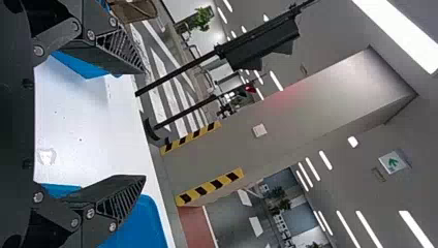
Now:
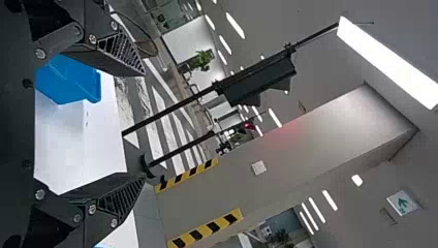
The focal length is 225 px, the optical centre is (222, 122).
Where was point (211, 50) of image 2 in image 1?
[210, 7]
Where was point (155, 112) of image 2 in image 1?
[156, 75]
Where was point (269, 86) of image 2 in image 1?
[271, 50]
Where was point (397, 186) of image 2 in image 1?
[390, 147]
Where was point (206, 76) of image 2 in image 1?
[205, 37]
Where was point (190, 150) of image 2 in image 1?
[192, 113]
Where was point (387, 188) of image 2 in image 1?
[381, 149]
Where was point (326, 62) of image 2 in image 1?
[332, 23]
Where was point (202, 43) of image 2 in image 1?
[201, 1]
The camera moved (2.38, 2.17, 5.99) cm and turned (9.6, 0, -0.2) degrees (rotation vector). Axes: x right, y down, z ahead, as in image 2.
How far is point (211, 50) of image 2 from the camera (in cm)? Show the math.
In image 1: (210, 7)
Lens distortion: small
With the camera's turn undone = (210, 7) rotated by (-9.6, 0, 0.2) degrees = (211, 51)
Shift in y = 51 - 50 = 1 px, too small to triangulate
Estimated depth ≈ 837.9 cm
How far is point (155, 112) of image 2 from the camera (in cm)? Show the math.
In image 1: (156, 75)
Lens distortion: small
With the camera's turn undone = (156, 75) rotated by (-9.6, 0, 0.2) degrees = (157, 113)
Shift in x = 157 - 155 = 2 px, too small to triangulate
Estimated depth ≈ 424.4 cm
